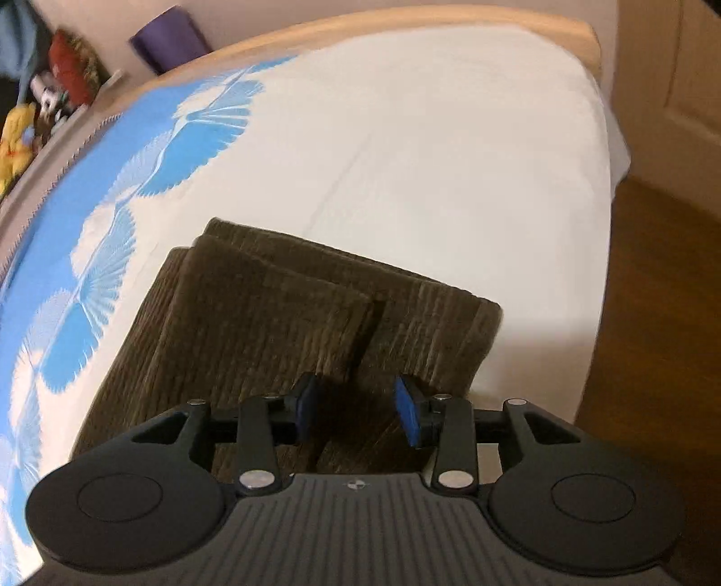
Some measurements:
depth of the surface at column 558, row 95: 22.1 centimetres
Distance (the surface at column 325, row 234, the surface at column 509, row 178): 13.3 centimetres
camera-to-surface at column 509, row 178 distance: 20.2 centimetres
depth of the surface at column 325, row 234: 22.9 centimetres
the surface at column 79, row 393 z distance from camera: 24.9 centimetres
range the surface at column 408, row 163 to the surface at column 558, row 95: 16.6 centimetres
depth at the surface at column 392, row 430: 13.1 centimetres
